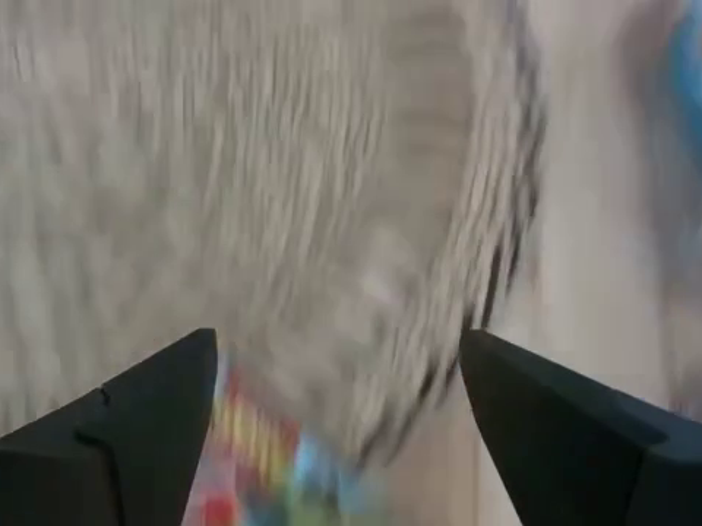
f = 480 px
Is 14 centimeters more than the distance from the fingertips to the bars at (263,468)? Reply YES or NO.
YES.
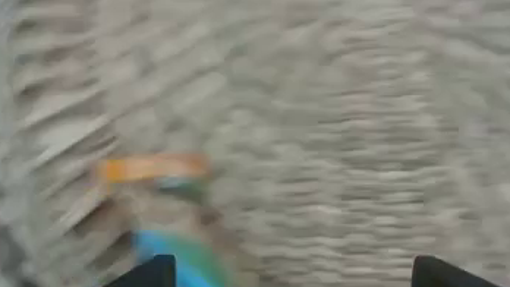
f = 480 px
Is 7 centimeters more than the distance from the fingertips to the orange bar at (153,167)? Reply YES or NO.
NO.
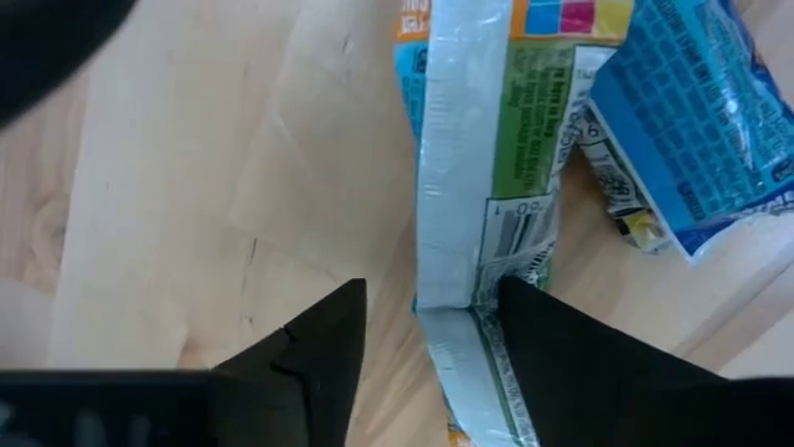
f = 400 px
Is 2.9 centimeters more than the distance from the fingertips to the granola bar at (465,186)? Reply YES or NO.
NO.
